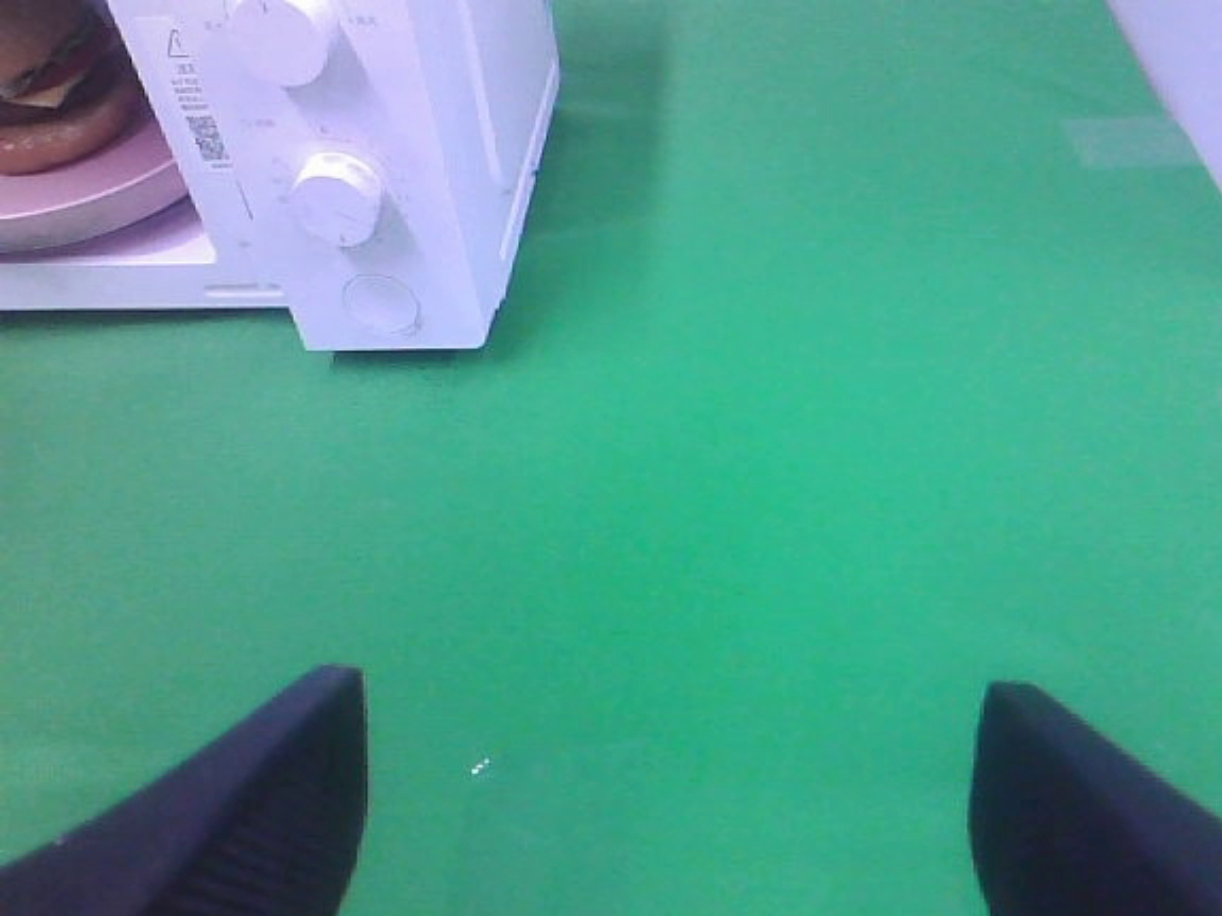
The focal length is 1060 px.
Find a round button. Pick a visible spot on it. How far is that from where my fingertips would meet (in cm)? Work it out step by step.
Where the fingertips would meet: pixel (683, 747), depth: about 12.0 cm
Round button: pixel (281, 37), depth: about 40.4 cm
Forward = object depth - fingertip depth = 40.4 - 12.0 = 28.4 cm
Right of the fingertips: about -15.1 cm
Down from the fingertips: about -19.5 cm
Total distance = sqrt(forward^2 + right^2 + down^2) = sqrt(28.4^2 + (-15.1)^2 + (-19.5)^2) = 37.6 cm
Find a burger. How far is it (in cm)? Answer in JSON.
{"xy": [69, 83], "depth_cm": 51.9}
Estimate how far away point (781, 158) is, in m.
0.663
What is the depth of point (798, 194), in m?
0.636
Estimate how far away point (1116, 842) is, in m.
0.092
